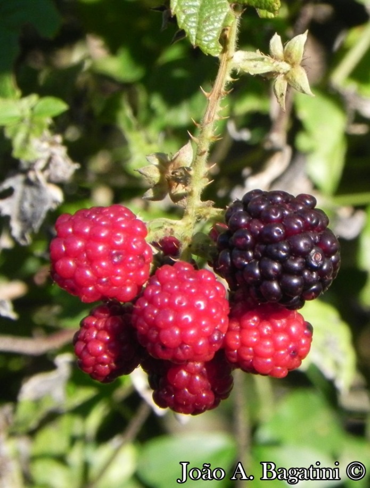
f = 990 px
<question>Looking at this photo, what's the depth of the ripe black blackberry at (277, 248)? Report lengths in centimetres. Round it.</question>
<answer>12 centimetres</answer>
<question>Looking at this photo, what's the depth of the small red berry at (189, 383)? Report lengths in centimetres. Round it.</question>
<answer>13 centimetres</answer>
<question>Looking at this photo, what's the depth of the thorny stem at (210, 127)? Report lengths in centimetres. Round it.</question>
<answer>12 centimetres</answer>
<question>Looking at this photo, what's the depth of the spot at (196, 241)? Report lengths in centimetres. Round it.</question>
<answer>13 centimetres</answer>
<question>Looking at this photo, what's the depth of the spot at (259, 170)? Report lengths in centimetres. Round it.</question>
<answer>19 centimetres</answer>
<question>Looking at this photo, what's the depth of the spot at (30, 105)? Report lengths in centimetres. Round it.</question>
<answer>16 centimetres</answer>
